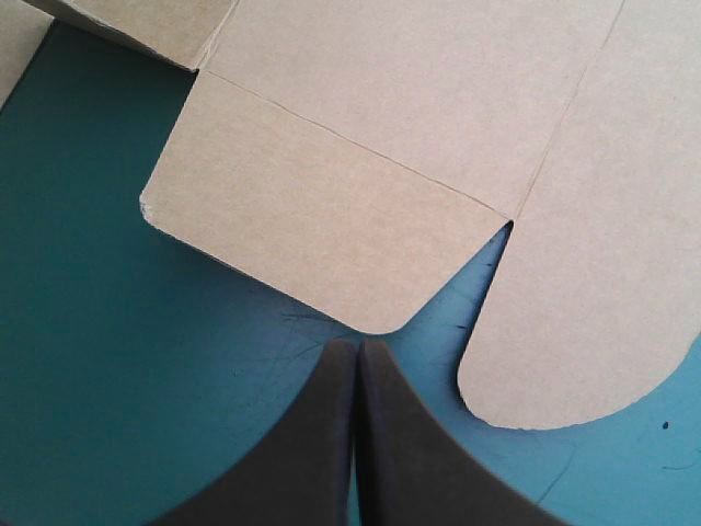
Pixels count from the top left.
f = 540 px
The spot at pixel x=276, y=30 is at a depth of 0.285 meters.
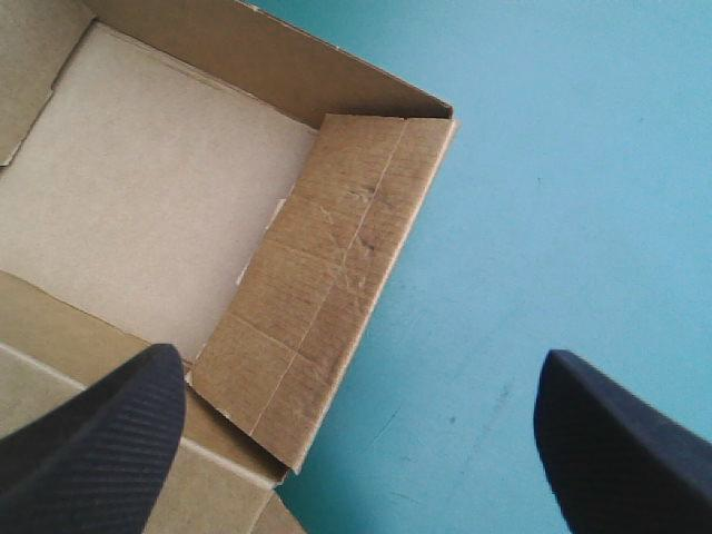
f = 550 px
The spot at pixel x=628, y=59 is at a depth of 0.396 meters.
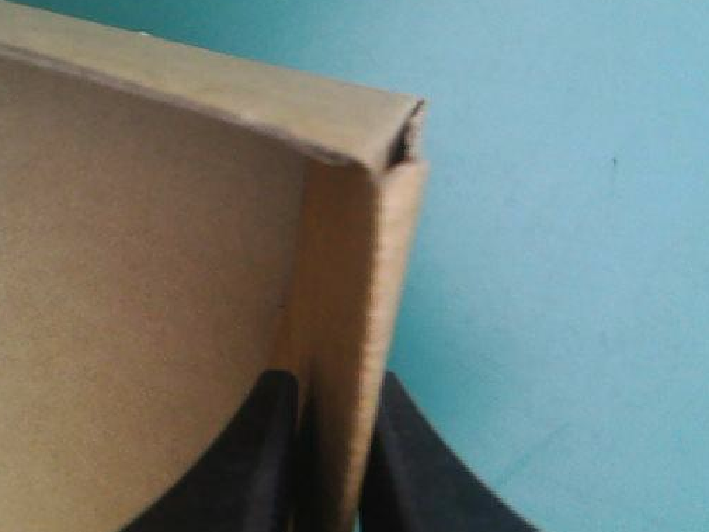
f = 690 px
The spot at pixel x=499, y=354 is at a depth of 0.221 meters.
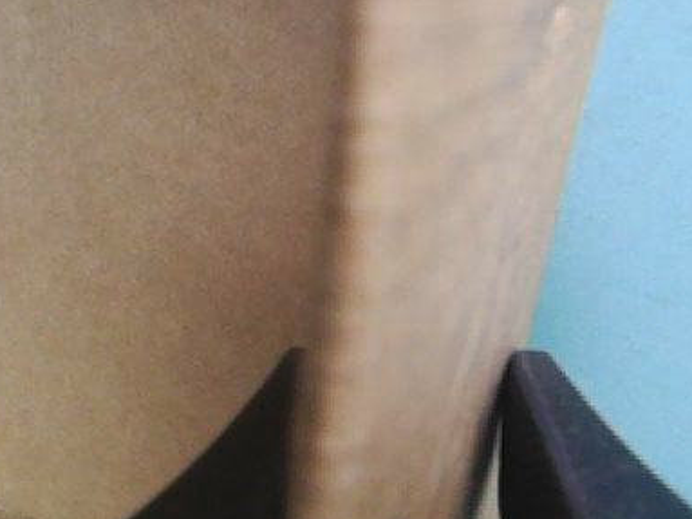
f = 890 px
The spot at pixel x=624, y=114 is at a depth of 0.261 meters.
